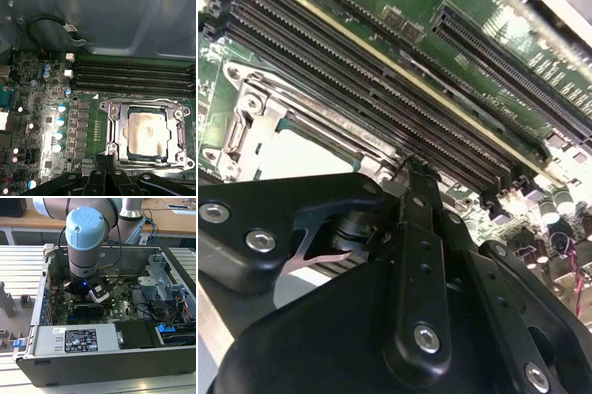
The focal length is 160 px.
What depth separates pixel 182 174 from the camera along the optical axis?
6.56 inches

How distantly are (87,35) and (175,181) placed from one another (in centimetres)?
17.6

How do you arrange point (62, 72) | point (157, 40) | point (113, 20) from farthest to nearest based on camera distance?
point (62, 72), point (157, 40), point (113, 20)

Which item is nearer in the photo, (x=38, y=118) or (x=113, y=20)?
(x=113, y=20)

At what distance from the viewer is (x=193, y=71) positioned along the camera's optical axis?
0.187m

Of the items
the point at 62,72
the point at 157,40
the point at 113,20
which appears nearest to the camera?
the point at 113,20

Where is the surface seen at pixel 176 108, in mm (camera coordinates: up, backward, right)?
(-12, -180, 87)

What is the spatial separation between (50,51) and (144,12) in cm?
11.5

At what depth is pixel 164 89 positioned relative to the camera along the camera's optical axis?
7.41 inches

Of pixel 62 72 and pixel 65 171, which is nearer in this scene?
pixel 65 171

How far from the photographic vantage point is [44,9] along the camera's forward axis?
0.137 m

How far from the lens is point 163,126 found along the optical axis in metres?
0.171

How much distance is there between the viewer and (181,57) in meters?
0.195

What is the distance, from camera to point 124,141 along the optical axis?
0.167 meters

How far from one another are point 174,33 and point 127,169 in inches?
5.54

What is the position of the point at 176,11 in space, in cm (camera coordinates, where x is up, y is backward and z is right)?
(6.9, -13.1, 6.3)

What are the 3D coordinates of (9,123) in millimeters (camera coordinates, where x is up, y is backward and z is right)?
(-25, -153, -85)

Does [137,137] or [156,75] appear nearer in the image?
[137,137]

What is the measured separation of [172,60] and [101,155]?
140 millimetres

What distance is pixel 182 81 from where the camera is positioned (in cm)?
19.1

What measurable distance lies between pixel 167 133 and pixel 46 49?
0.549 feet

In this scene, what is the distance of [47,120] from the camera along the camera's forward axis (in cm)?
17.5

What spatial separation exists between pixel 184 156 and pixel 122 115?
0.248ft
